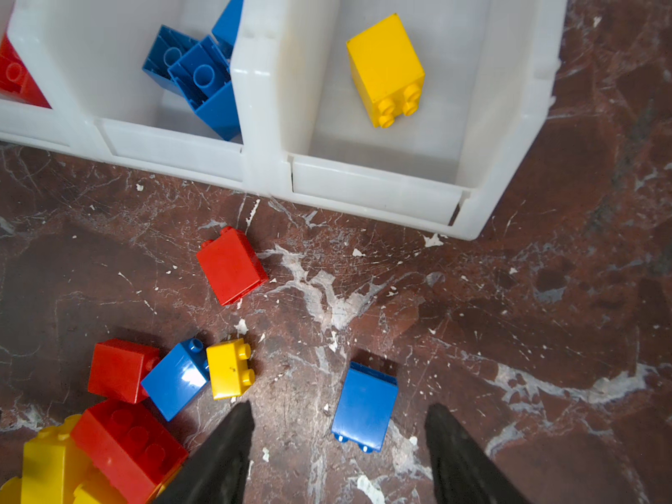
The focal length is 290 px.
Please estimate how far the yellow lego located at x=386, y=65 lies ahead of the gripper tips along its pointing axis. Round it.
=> 13 cm.
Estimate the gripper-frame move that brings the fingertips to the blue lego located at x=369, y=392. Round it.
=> 2 cm to the right / 6 cm down / 6 cm forward.
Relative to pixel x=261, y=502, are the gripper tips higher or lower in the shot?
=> Higher.
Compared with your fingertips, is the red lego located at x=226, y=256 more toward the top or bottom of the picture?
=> Top.
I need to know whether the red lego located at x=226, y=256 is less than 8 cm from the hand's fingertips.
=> No.
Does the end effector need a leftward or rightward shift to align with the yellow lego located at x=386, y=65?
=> Right.
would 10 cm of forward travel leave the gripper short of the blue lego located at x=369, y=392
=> No.
